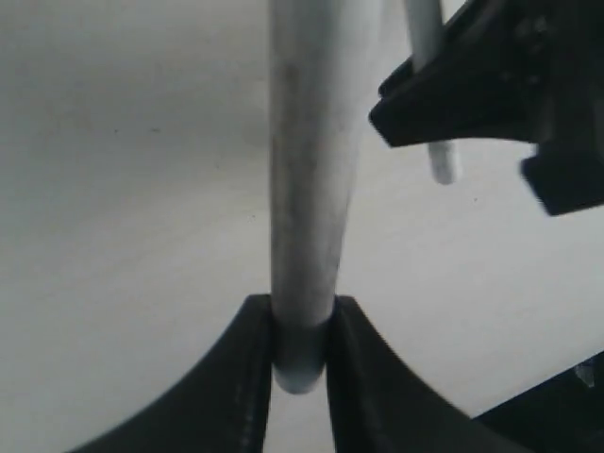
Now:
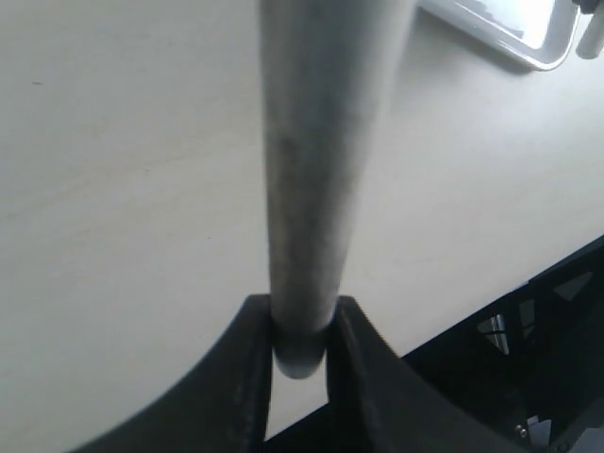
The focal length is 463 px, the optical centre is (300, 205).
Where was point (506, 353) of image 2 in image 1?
[590, 385]
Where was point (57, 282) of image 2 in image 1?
[162, 325]
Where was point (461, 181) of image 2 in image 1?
[577, 227]
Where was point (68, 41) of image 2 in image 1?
[184, 87]
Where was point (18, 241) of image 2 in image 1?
[129, 285]
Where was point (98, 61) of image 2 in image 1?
[212, 108]
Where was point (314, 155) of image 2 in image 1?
moved
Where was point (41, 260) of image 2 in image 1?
[148, 303]
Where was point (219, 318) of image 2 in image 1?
hidden
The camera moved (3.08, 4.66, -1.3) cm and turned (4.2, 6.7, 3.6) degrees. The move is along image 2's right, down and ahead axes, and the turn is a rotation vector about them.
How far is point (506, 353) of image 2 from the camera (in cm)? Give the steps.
Same point in image 1: (590, 385)
Lens distortion: small
Without the rotation = (590, 385) rotated by (-4.2, -6.7, -3.6) degrees = (538, 396)
Parallax in y = 396 − 353 = 43 px
Pixels from centre = 396 − 205 = 191 px
Depth = (focal length × move down − pixels from centre × move ahead) ÷ parallax = (463 × 4.66 − 191 × (-1.3)) ÷ 43 = (2157.58 − (-248.3)) ÷ 43 = 2405.88 ÷ 43 = 56.0 cm
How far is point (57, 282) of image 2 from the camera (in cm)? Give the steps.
Same point in image 1: (162, 325)
Lens distortion: small
Without the rotation = (162, 325) rotated by (-4.2, -6.7, -3.6) degrees = (106, 379)
Parallax in y = 379 − 282 = 97 px
Pixels from centre = 379 − 205 = 174 px
Depth = (focal length × move down − pixels from centre × move ahead) ÷ parallax = (463 × 4.66 − 174 × (-1.3)) ÷ 97 = (2157.58 − (-226.2)) ÷ 97 = 2383.78 ÷ 97 = 24.6 cm
